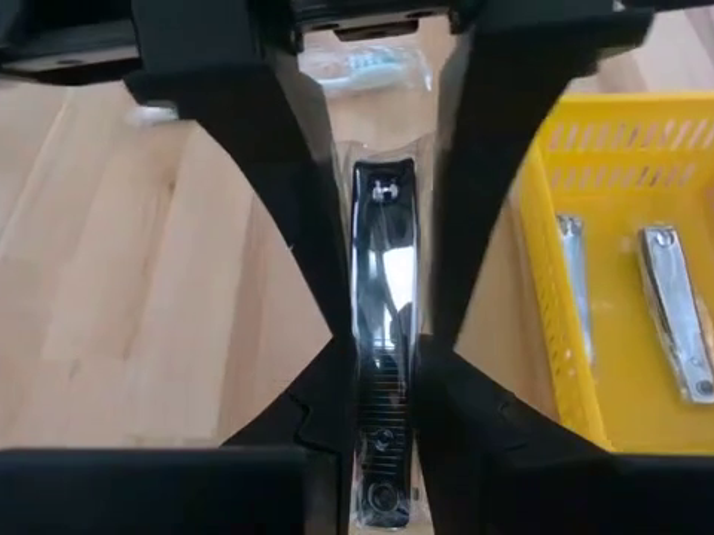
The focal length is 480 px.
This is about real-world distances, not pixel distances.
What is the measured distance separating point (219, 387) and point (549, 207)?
0.516 ft

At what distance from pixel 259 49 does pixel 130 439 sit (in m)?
0.186

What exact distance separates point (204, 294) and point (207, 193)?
63mm

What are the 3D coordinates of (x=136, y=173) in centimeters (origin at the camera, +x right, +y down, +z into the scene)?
(-12.9, -5.5, 27.8)

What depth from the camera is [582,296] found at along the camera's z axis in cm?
21.6

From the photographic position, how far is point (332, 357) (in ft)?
0.297

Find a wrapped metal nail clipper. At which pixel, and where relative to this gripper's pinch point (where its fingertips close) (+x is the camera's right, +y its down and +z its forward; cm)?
[380,373], offset (-0.4, 0.2, -1.0)

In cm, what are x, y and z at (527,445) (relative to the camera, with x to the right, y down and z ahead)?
(2.1, 2.2, 6.1)

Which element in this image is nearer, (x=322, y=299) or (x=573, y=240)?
(x=322, y=299)

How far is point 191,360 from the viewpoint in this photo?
0.725 feet

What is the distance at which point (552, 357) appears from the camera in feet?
0.655

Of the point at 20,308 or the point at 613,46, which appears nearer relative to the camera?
the point at 613,46

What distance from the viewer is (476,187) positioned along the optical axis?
97 millimetres

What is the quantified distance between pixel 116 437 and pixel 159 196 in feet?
0.428

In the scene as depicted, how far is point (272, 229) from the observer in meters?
0.254

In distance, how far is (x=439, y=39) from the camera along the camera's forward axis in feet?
1.061

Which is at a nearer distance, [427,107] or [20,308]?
[20,308]

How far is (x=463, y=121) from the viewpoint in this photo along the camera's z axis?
0.089m
